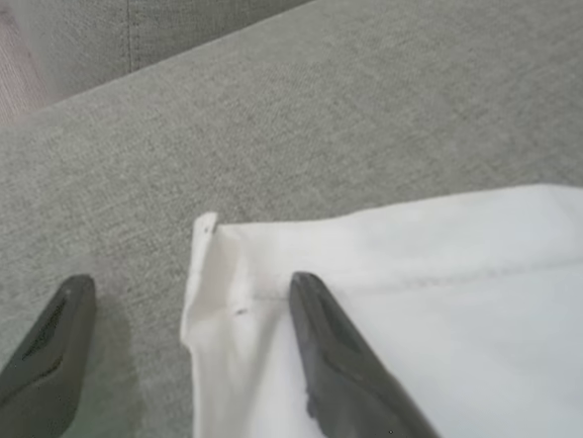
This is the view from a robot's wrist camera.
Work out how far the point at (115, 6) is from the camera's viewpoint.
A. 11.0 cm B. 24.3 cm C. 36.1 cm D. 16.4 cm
B
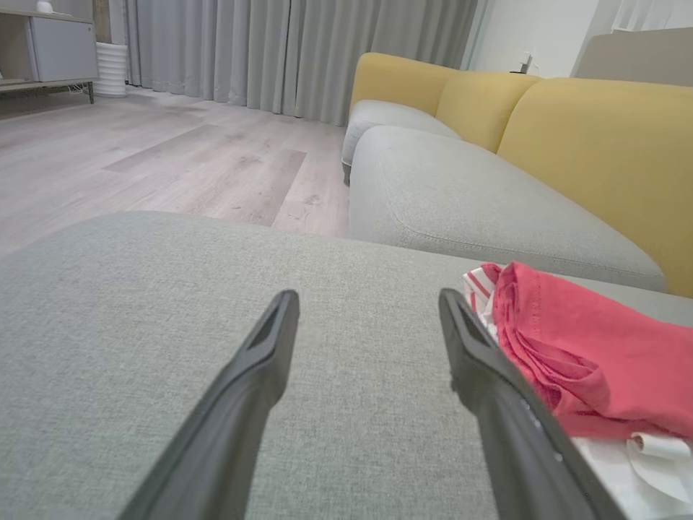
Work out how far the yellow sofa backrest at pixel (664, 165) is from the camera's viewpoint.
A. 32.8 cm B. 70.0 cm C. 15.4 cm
B
